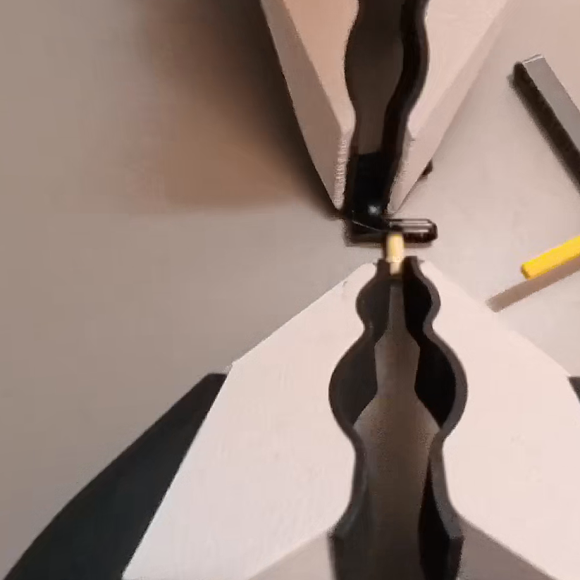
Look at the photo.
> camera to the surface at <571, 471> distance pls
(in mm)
About 70 millimeters from the camera.
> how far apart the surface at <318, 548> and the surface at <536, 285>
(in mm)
It comes to 111 millimeters.
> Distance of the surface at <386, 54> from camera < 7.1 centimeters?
No.
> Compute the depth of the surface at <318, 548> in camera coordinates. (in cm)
6.7 centimeters or so.
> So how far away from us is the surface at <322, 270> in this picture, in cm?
Maybe 15.6 centimeters.
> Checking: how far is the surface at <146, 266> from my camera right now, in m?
0.159 meters, roughly.
